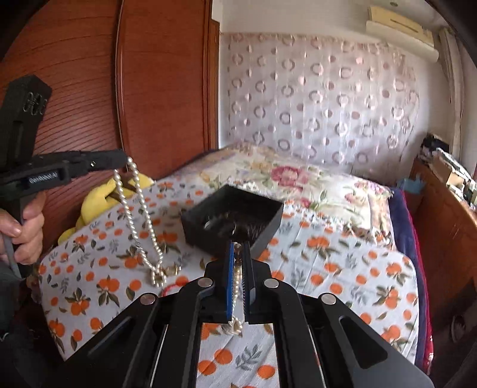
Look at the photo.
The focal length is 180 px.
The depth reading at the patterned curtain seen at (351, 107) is 145.5 centimetres.
